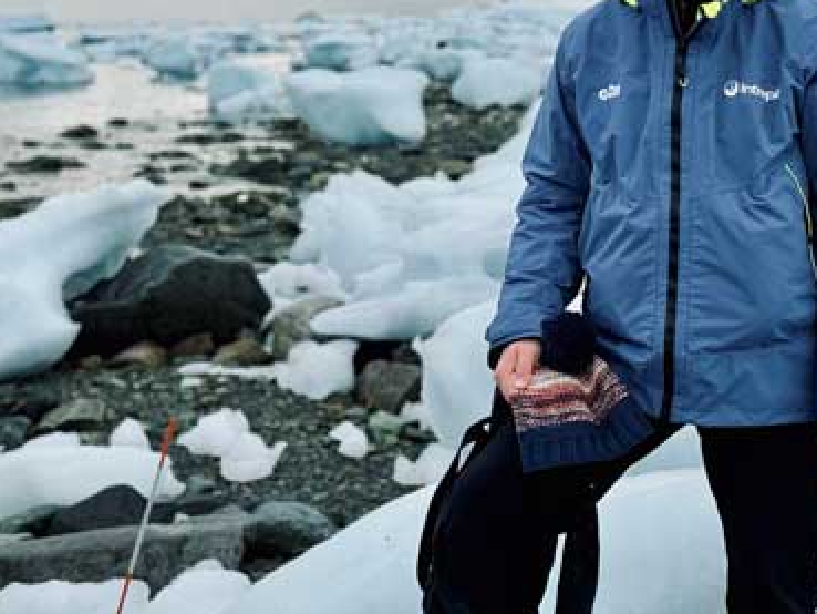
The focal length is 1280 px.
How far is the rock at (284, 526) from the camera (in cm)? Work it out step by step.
Edge pixels: (243, 530), (335, 530)
True size: about 28.1 cm
Apparent size = 335 - 243 = 92 px
Distance from the camera = focal length * true size / apparent size = 1280 * 28.1 / 92 = 391.0 cm
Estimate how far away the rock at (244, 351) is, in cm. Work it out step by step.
Edge pixels: (211, 358), (267, 348)
True size: about 28.4 cm
Apparent size = sqrt((267 - 211)^2 + (358 - 348)^2) = 57 px
Distance from the camera = focal length * true size / apparent size = 1280 * 28.4 / 57 = 637.8 cm
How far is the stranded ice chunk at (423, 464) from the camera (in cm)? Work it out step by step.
Edge pixels: (392, 476), (453, 453)
True size: about 24.7 cm
Apparent size = sqrt((453 - 392)^2 + (476 - 453)^2) = 65 px
Distance from the camera = focal length * true size / apparent size = 1280 * 24.7 / 65 = 486.4 cm
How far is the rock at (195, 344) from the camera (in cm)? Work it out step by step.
Edge pixels: (169, 350), (216, 343)
True size: about 24.1 cm
Apparent size = sqrt((216 - 169)^2 + (350 - 343)^2) = 48 px
Distance from the camera = focal length * true size / apparent size = 1280 * 24.1 / 48 = 642.7 cm
